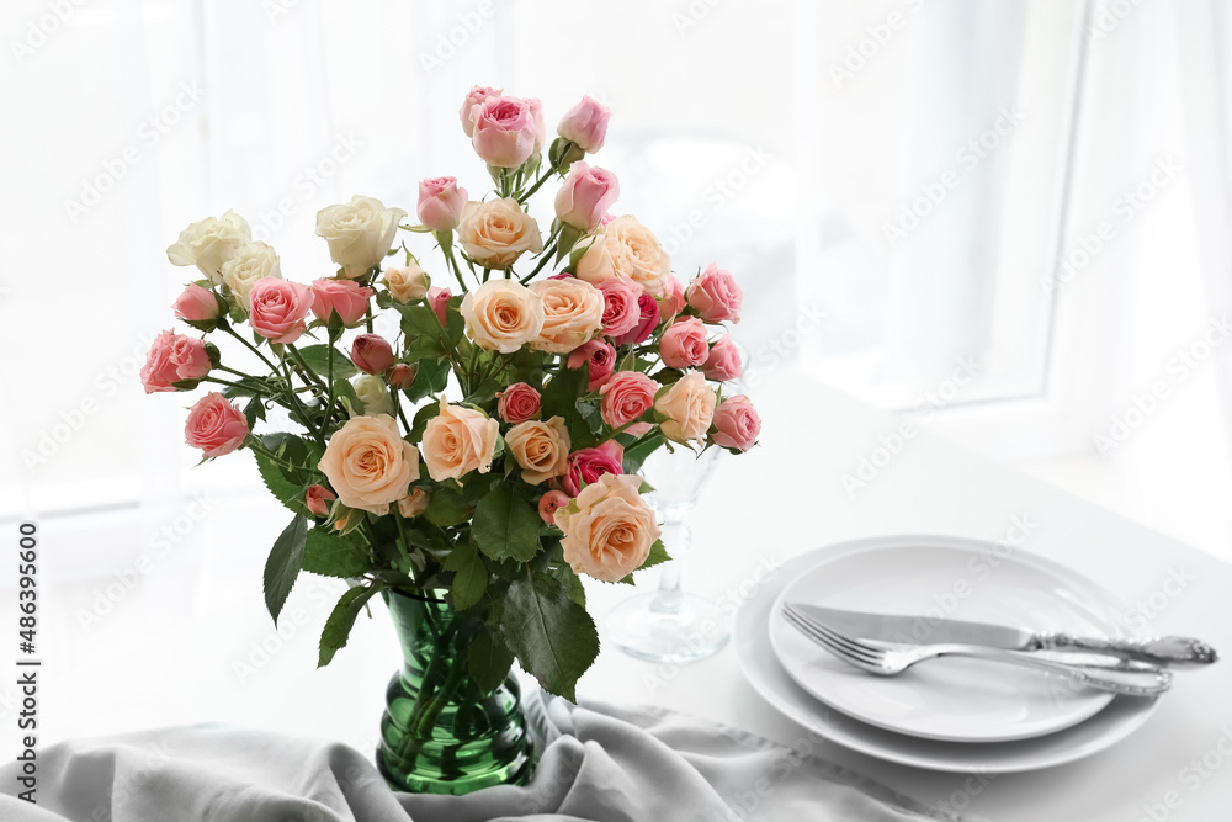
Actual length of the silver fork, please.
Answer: roughly 22.7 cm
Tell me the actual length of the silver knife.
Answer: roughly 24.9 cm
